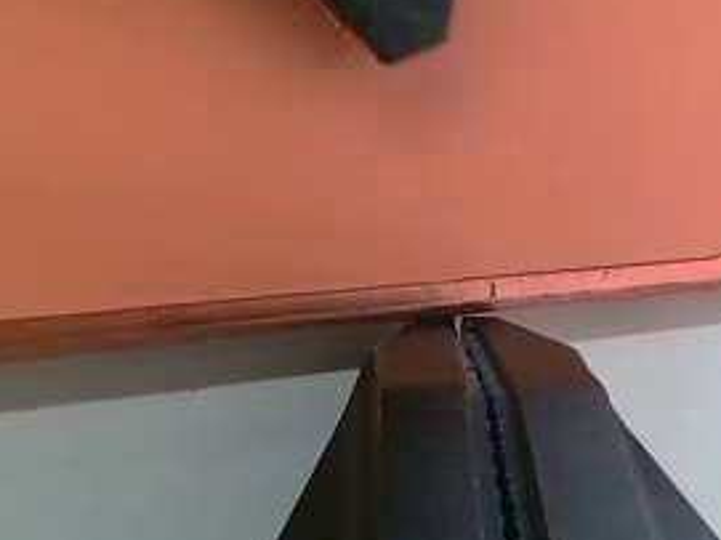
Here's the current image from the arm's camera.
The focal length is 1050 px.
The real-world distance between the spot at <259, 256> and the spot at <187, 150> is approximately one centimetre.
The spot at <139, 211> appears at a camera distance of eight centimetres.
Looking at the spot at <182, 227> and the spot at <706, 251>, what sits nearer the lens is the spot at <182, 227>.
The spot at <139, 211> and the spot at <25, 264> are one centimetre apart.
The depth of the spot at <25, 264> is eight centimetres.
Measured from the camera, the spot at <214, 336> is nine centimetres away.
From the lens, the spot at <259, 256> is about nine centimetres away.
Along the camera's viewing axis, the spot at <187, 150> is nine centimetres out.
